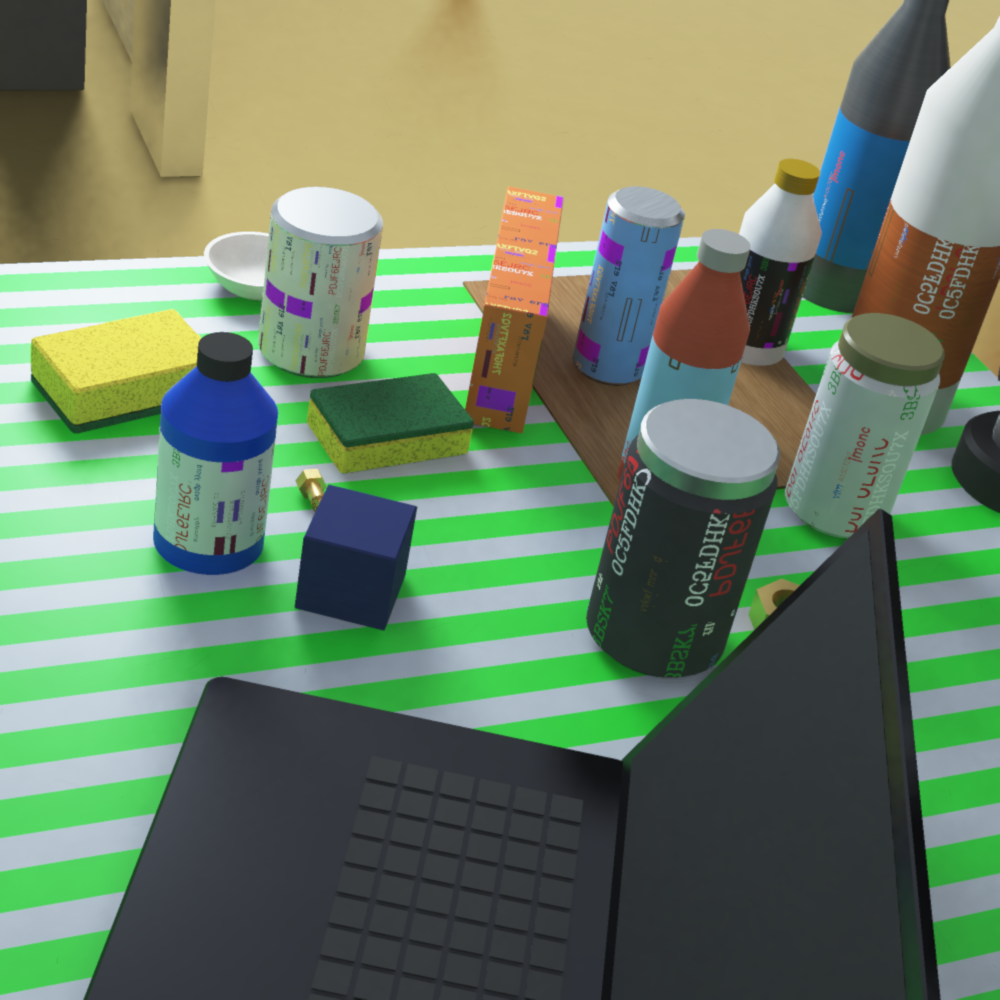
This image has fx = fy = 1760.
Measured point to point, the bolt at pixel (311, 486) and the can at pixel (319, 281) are 0.150 m apart.
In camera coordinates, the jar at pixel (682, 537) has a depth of 0.945 m.
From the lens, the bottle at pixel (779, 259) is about 1.252 m away.
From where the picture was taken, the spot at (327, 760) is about 0.898 m away.
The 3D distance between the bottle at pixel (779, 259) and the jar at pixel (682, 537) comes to 0.376 m.
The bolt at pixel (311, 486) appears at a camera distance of 1.080 m.
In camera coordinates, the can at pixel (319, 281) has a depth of 1.148 m.
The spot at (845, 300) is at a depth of 1.392 m.
